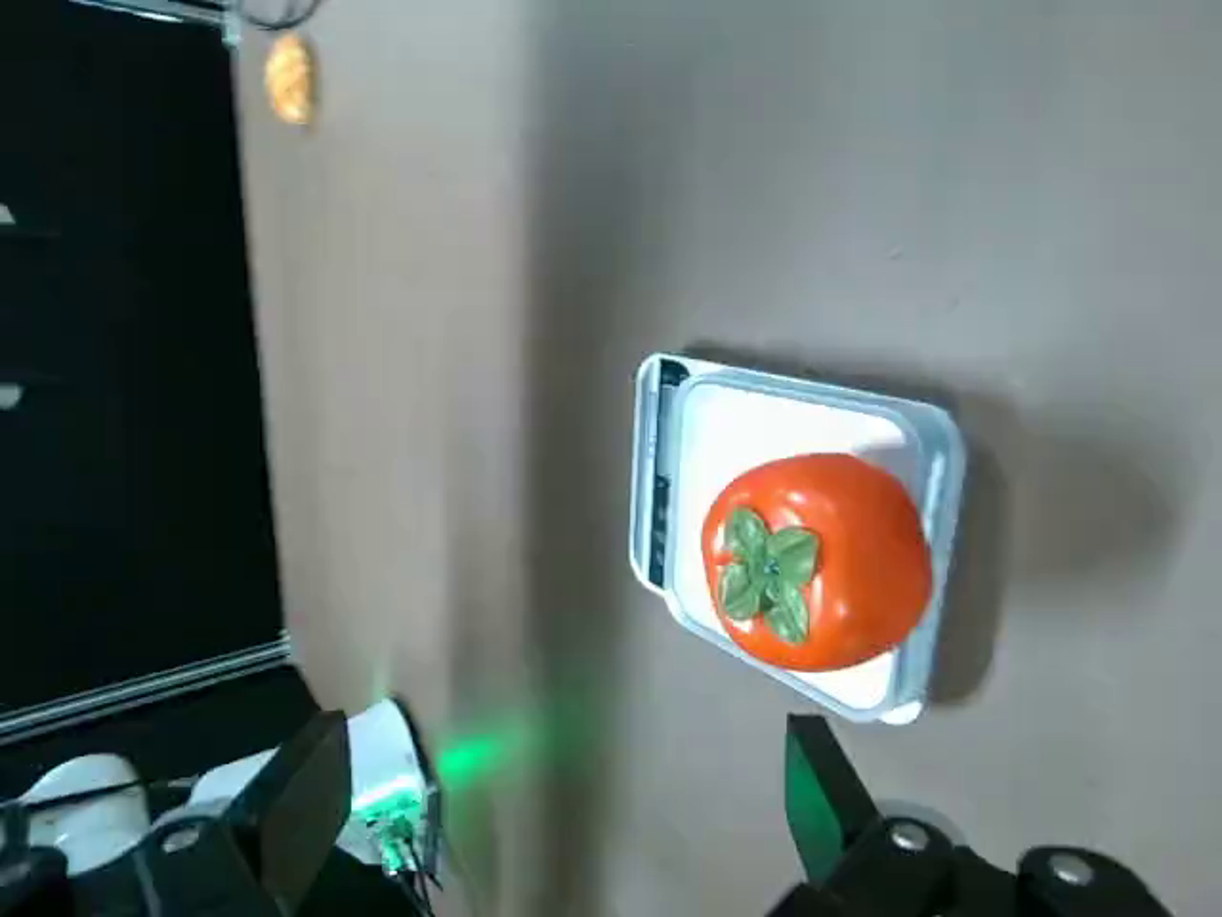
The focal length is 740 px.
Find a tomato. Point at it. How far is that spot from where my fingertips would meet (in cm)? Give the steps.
Where the fingertips would meet: at (573, 720), depth ≈ 15.6 cm
Tomato: at (812, 539), depth ≈ 24.8 cm
Forward = object depth − fingertip depth = 24.8 − 15.6 = 9.2 cm
Right of the fingertips ≈ 7.5 cm
Down from the fingertips ≈ -2.9 cm
Total distance = √(forward² + right² + down²) = √(9.2² + 7.5² + (-2.9)²) = 12.2 cm
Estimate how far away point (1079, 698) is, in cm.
28.1
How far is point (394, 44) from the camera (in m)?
0.69
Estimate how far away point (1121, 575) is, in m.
0.26
